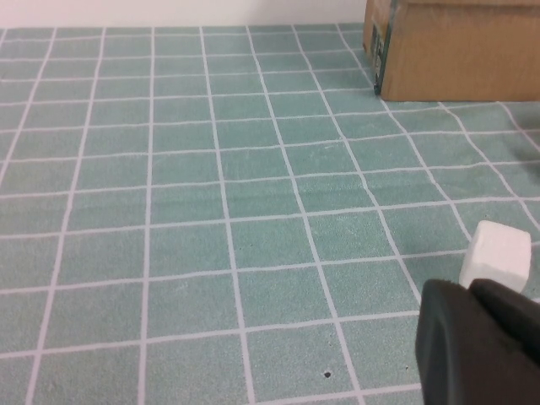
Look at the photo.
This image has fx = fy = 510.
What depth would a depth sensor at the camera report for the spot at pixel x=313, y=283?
The estimated depth of the spot at pixel x=313, y=283 from the camera is 285 millimeters.
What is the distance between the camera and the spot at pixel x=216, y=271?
The scene depth at the spot at pixel x=216, y=271 is 290 millimeters.
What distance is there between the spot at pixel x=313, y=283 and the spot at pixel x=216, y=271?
The actual distance between the spot at pixel x=313, y=283 and the spot at pixel x=216, y=271 is close to 55 millimeters.
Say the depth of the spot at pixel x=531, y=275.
The spot at pixel x=531, y=275 is at a depth of 293 millimeters.
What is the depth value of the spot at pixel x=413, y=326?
From where the picture was taken, the spot at pixel x=413, y=326 is about 266 millimeters away.
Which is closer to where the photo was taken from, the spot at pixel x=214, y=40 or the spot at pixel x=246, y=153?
In the comparison between the spot at pixel x=214, y=40 and the spot at pixel x=246, y=153, the closer to the camera is the spot at pixel x=246, y=153.
